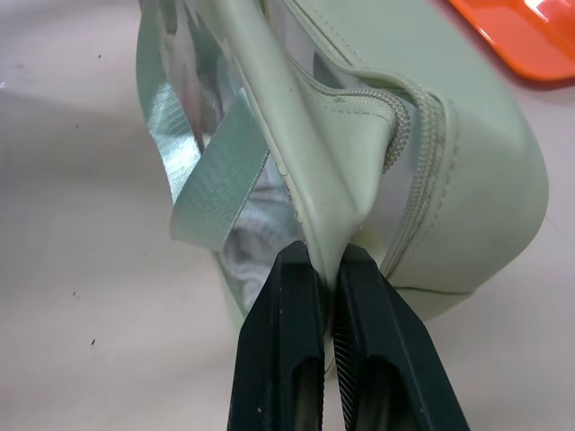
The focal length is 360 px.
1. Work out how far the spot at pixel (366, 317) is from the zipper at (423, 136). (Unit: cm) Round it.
Approx. 4 cm
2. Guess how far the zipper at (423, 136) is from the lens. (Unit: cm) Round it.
Approx. 8 cm
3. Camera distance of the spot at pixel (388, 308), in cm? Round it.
Approx. 7 cm
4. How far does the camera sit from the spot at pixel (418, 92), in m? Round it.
Approx. 0.08 m
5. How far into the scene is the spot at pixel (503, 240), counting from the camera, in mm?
Approx. 107 mm
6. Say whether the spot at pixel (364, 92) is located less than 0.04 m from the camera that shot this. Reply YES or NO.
NO
